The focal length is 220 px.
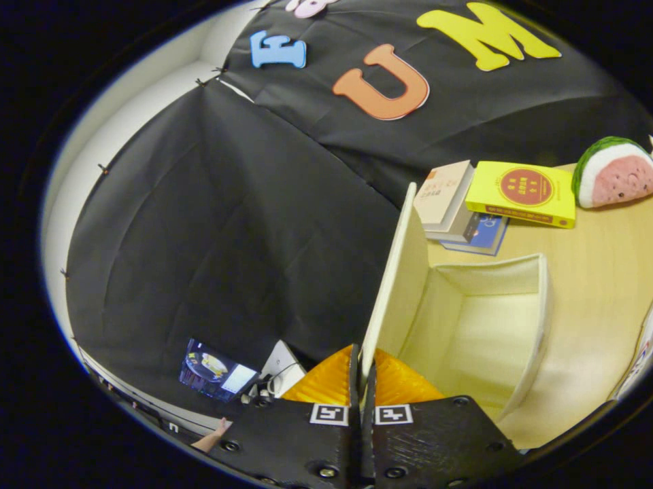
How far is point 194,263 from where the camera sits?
807mm

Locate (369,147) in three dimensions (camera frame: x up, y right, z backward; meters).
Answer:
(0.460, 0.158, -0.802)

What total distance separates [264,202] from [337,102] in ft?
1.797

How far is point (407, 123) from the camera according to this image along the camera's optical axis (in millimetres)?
613

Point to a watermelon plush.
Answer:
(614, 173)

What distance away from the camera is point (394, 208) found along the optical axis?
100.8cm

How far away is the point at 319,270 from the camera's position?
966 mm

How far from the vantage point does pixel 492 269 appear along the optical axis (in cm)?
26.6

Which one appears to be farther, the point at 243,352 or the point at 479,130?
the point at 243,352

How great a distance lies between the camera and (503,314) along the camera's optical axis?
291mm

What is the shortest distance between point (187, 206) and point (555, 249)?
120.0 centimetres

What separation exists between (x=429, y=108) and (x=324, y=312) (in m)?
1.048

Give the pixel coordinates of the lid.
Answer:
(393, 271)

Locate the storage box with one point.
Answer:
(539, 304)

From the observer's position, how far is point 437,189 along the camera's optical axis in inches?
22.69

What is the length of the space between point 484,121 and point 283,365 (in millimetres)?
1326

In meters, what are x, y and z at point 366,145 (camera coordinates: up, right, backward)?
(0.469, 0.147, -0.800)

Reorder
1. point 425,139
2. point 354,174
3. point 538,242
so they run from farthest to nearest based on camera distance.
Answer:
point 354,174 > point 425,139 > point 538,242

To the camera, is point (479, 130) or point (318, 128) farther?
point (318, 128)

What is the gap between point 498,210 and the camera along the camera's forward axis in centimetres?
38.2
